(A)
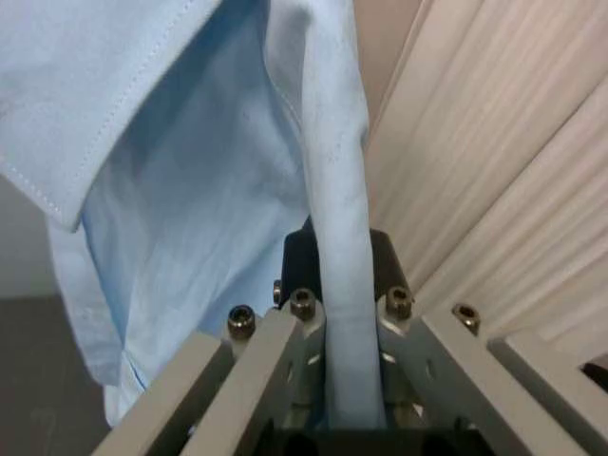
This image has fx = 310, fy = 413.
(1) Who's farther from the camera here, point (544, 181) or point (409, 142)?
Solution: Point (409, 142)
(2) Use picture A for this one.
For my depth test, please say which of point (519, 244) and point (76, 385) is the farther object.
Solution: Point (76, 385)
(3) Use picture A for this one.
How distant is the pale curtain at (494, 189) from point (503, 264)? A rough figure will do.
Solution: 4 inches
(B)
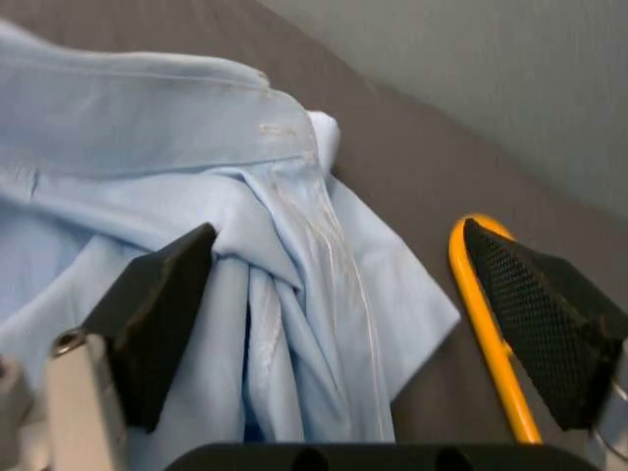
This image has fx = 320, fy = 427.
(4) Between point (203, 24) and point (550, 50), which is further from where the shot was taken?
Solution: Point (203, 24)
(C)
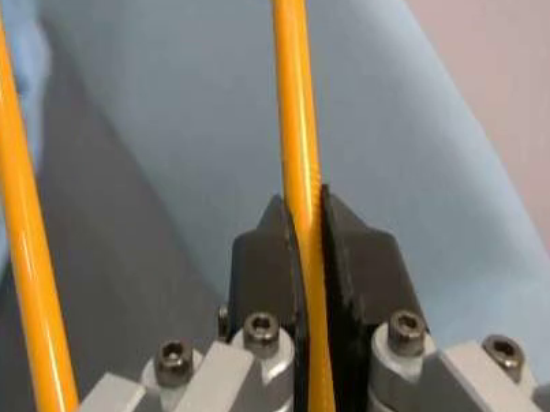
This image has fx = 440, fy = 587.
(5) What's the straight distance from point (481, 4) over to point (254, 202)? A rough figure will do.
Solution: 14 inches
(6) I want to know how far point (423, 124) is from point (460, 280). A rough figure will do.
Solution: 6 inches
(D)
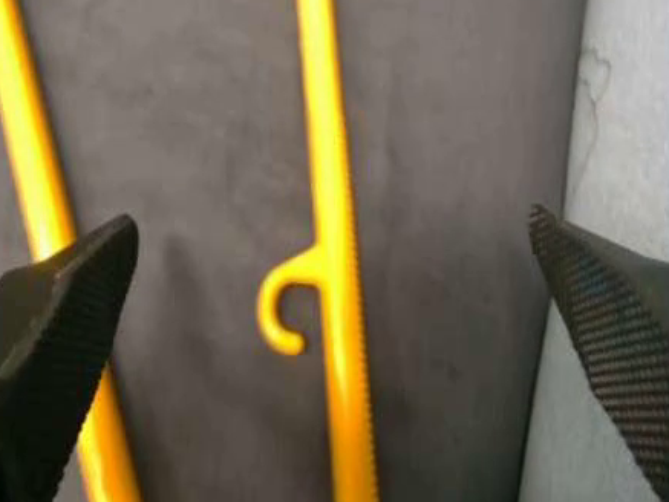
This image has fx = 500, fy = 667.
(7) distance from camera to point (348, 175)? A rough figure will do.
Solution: 6 inches
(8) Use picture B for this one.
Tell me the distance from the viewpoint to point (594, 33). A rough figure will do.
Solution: 10 inches
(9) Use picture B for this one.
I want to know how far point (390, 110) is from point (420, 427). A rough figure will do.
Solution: 9 inches
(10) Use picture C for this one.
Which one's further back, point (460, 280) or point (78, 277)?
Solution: Point (460, 280)
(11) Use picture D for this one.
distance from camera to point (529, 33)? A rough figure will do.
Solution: 7 inches
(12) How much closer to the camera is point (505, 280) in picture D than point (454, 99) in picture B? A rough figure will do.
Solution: 6 inches
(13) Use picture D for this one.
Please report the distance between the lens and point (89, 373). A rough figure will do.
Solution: 4 inches
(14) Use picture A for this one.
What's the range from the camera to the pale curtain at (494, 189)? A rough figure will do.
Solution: 20 inches
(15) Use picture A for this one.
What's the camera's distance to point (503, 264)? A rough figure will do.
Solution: 20 inches
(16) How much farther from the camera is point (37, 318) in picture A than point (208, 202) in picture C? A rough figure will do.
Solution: 4 inches
